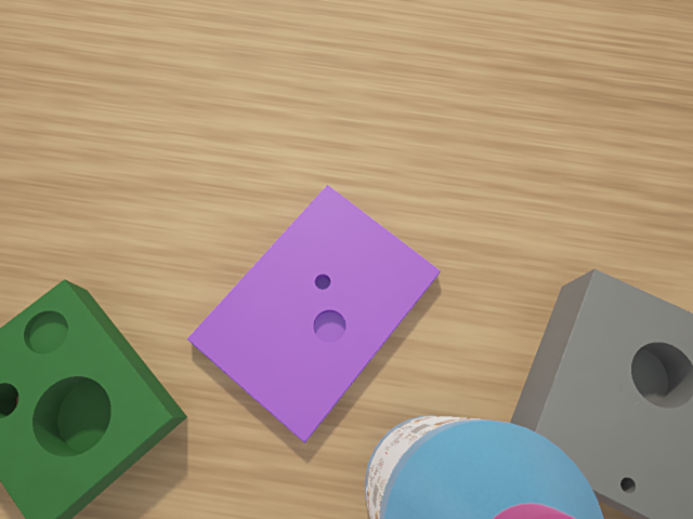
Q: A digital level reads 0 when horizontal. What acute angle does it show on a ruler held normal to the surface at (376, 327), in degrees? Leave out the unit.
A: 90
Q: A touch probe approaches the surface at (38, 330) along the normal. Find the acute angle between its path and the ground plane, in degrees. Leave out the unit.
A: 89
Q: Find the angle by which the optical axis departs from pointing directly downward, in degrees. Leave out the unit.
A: 16
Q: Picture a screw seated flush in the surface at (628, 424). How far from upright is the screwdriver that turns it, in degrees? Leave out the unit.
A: 0
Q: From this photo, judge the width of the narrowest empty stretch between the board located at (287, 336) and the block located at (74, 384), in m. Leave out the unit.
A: 0.025
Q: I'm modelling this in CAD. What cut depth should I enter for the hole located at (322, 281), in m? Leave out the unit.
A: 0.008
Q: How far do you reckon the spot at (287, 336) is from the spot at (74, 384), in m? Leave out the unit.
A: 0.109
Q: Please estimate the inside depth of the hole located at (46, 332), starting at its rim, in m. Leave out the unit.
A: 0.005
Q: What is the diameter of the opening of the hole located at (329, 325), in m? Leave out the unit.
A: 0.017
